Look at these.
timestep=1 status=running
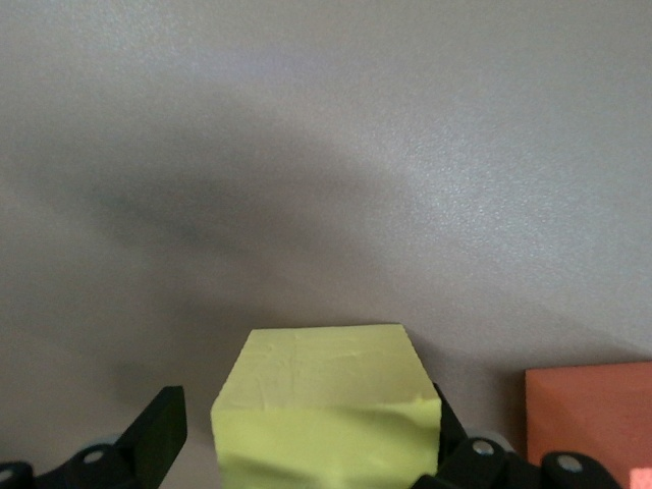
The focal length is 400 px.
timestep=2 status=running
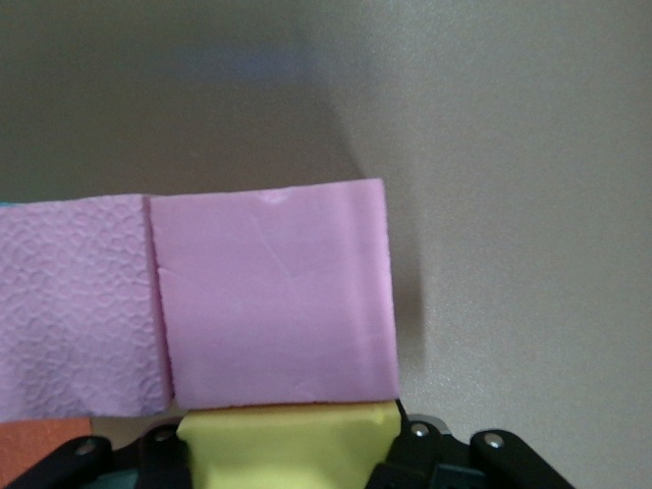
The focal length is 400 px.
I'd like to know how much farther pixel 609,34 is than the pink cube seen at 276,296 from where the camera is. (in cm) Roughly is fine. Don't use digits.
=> Five centimetres.
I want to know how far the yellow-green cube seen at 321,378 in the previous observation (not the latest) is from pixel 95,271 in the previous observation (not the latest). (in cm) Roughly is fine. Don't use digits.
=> Eleven centimetres.
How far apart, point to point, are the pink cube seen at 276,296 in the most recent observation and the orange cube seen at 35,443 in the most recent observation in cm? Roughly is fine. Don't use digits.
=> Twelve centimetres.
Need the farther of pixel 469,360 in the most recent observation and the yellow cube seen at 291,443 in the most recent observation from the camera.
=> Pixel 469,360 in the most recent observation.
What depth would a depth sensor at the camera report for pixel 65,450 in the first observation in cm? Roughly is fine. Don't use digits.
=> Eighteen centimetres.
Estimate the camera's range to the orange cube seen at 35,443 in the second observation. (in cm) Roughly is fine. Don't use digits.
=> Fifteen centimetres.
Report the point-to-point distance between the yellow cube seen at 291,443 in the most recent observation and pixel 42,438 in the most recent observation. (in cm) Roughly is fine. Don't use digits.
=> Eleven centimetres.
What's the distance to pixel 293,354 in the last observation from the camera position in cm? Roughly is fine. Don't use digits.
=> Eleven centimetres.
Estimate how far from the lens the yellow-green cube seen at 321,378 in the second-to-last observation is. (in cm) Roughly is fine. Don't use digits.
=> Twelve centimetres.
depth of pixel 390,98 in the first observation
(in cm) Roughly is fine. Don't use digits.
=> Fifteen centimetres.
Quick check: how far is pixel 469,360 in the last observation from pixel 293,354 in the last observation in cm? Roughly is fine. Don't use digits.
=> Nine centimetres.
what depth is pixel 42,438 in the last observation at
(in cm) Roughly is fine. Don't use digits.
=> Fifteen centimetres.
